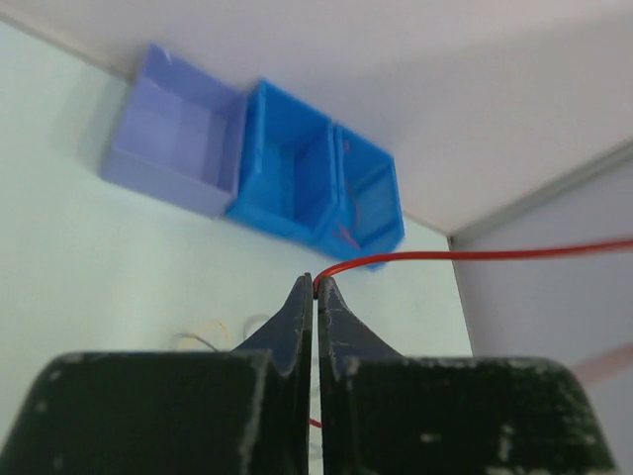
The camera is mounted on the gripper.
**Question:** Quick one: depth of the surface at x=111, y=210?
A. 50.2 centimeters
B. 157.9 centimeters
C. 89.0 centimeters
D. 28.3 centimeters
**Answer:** A

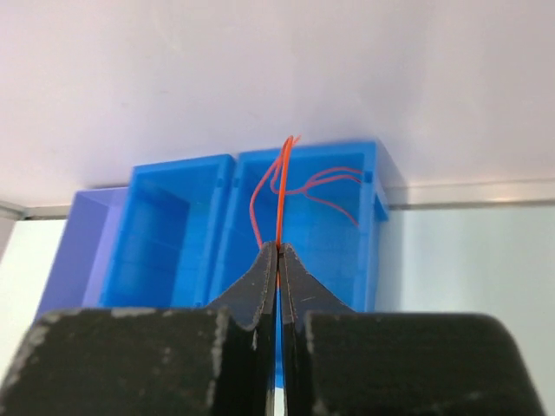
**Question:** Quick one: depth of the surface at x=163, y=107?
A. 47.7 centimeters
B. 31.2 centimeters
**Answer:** B

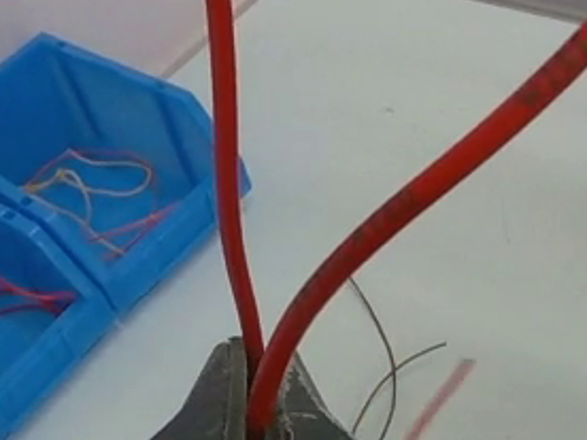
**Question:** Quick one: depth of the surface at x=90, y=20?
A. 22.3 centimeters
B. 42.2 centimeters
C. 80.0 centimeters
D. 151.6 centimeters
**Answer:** C

